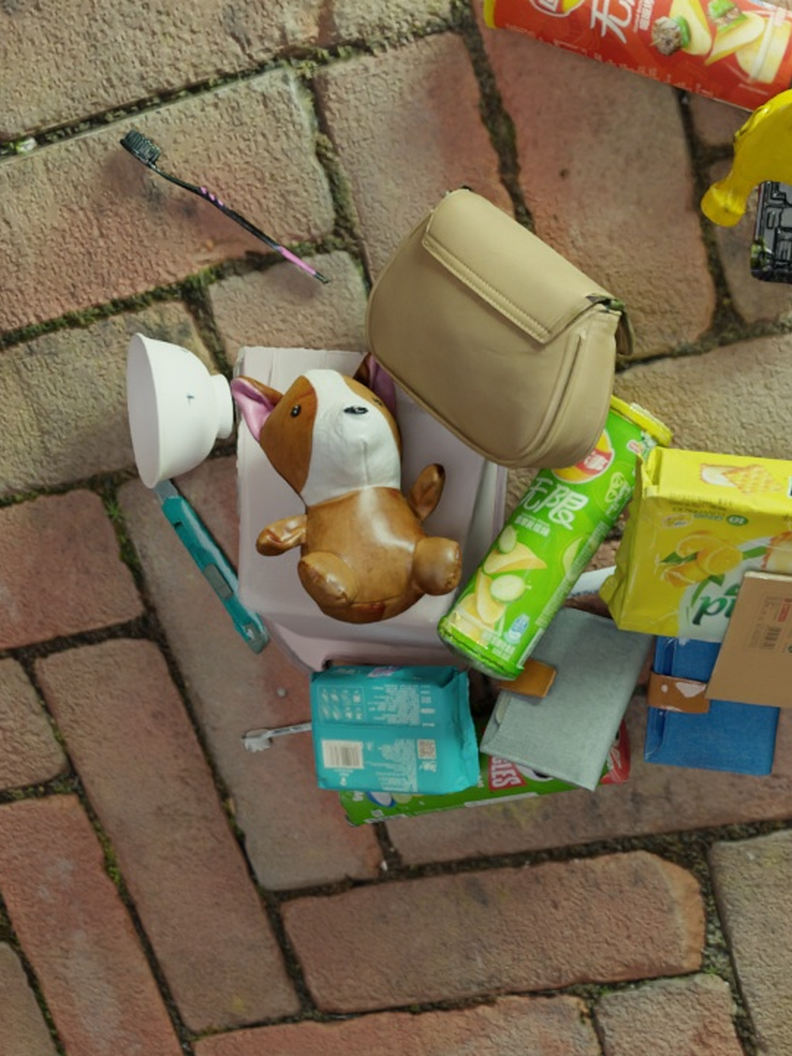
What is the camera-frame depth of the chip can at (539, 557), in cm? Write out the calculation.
Opposite edges: (638, 405), (469, 662)
Physical size across the view ≈ 22.4 cm
Size in the image = √((638 − 469)² + (662 − 405)²) = 308 px
Focal length ≈ 1350 px
Depth = focal length × physical size / size in the image = 1350 × 22.4 / 308 = 98.2 cm
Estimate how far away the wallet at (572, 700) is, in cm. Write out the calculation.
Opposite edges: (598, 615), (535, 770)
Physical size across the view ≈ 12.8 cm
Size in the image = √((598 − 535)² + (770 − 615)²) = 167 px
Depth = focal length × physical size / size in the image = 1350 × 12.8 / 167 = 103.5 cm
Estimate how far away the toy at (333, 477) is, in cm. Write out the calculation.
Opposite edges: (328, 370), (367, 624)
Physical size across the view ≈ 18.3 cm
Size in the image = √((367 − 328)² + (624 − 370)²) = 257 px
Depth = focal length × physical size / size in the image = 1350 × 18.3 / 257 = 96.1 cm
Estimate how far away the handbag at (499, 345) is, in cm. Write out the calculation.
Opposite edges: (390, 257), (604, 424)
Physical size across the view ≈ 19.1 cm
Size in the image = √((604 − 390)² + (424 − 257)²) = 271 px
Depth = focal length × physical size / size in the image = 1350 × 19.1 / 271 = 95.1 cm
